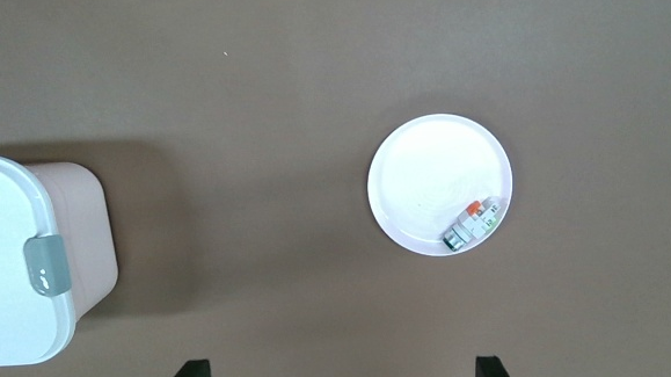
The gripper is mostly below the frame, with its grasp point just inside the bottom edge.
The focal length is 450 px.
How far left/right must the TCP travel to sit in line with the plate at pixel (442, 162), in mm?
Probably 104 mm right.
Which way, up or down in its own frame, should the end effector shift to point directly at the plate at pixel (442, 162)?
Move the gripper up.
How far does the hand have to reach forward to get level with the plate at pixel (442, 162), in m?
Estimated 0.428 m.
